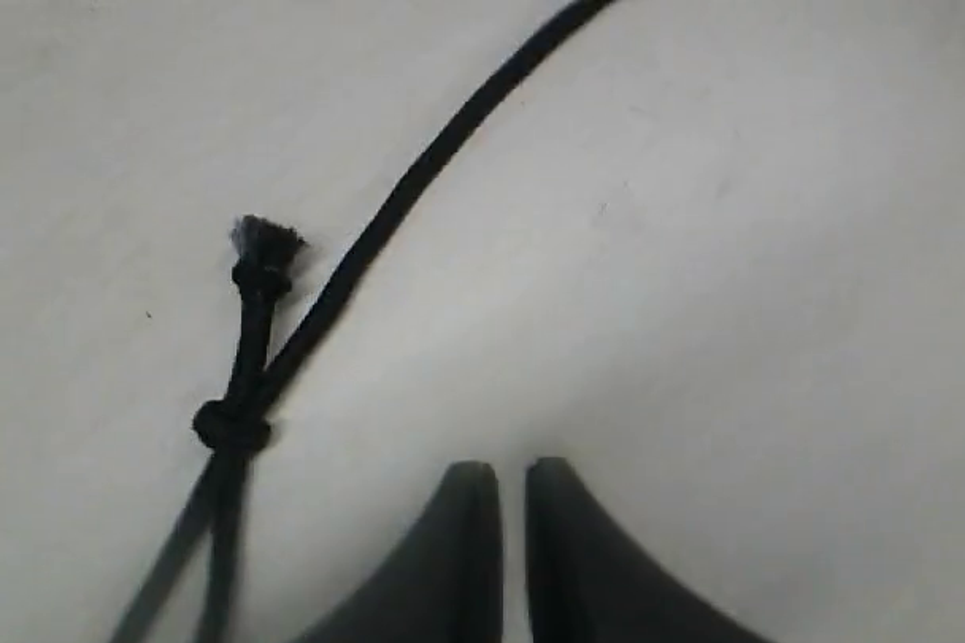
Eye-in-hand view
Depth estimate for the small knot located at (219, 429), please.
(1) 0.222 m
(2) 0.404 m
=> 1
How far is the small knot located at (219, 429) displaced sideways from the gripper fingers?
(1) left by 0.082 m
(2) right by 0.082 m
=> 1
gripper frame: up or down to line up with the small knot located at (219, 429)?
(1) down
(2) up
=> 1
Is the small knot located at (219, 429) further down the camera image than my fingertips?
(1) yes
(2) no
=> 2
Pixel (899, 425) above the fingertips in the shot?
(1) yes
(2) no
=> 1
